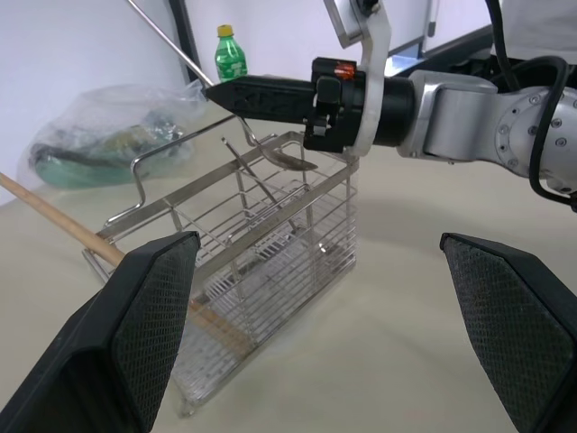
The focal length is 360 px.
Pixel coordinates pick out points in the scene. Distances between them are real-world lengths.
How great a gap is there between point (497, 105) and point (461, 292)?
17.5 centimetres

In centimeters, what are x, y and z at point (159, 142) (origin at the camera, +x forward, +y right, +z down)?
(53.8, -19.4, -11.4)

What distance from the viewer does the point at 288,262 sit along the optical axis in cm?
32.5

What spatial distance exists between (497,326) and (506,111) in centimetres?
19.0

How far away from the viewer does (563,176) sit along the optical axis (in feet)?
0.716

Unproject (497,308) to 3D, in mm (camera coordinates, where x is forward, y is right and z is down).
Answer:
(77, 45, 20)

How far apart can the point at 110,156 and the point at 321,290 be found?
0.369 m

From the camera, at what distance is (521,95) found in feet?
0.703

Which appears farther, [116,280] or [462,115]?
[462,115]

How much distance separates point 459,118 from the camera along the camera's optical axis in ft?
0.726

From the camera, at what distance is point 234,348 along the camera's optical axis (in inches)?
12.21

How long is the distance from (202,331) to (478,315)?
245mm

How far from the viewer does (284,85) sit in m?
0.215

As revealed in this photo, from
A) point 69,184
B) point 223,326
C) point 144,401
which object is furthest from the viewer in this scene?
point 69,184

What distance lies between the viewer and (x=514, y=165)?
8.85 inches

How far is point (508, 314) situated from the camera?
0.073 m

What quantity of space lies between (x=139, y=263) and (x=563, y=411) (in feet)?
0.269

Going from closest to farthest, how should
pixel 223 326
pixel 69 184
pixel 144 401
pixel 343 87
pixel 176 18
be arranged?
pixel 144 401
pixel 343 87
pixel 223 326
pixel 69 184
pixel 176 18

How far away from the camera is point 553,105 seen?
0.200 meters

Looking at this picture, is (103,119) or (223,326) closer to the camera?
(223,326)

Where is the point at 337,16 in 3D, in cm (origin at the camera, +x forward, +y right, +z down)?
(19.8, 2.8, -11.2)

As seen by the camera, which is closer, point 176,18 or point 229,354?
point 229,354

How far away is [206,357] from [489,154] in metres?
0.264
